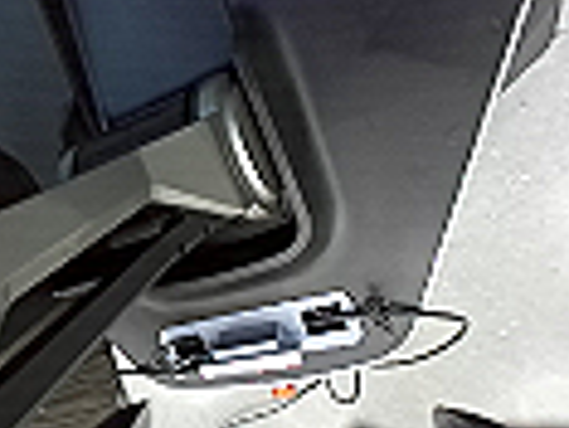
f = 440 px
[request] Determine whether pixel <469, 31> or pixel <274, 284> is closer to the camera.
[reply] Pixel <469, 31> is nearer the lens.
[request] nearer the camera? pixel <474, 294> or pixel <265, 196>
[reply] Pixel <265, 196>, I think.
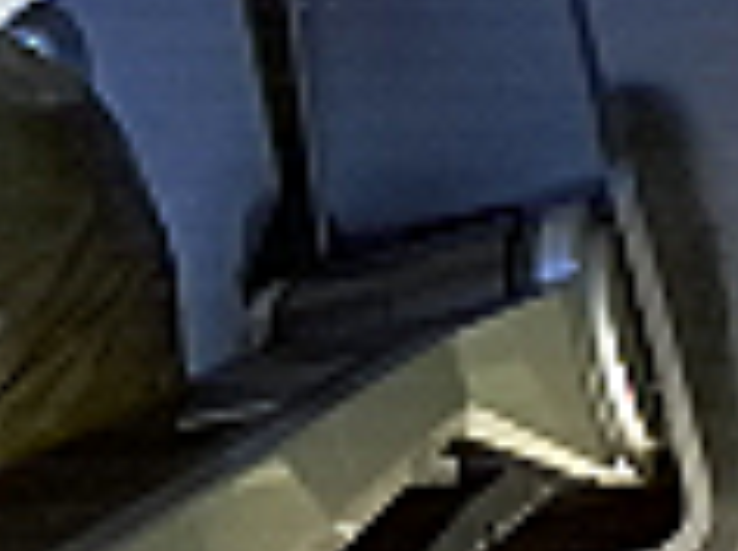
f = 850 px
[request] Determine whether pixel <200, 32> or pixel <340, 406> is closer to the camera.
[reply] Pixel <340, 406> is nearer the lens.
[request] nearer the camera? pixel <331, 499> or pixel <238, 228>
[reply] Pixel <331, 499>, I think.
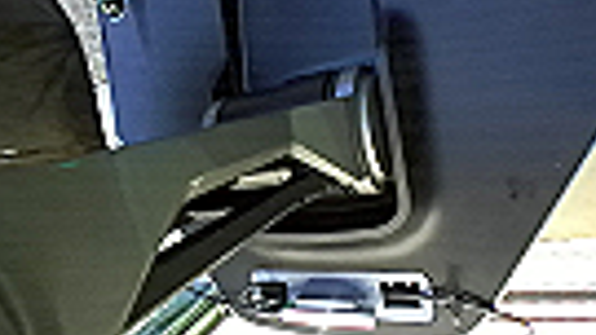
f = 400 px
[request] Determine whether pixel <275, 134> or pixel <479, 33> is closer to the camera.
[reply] Pixel <275, 134> is nearer the lens.
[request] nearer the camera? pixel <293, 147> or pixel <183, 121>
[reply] Pixel <293, 147>, I think.
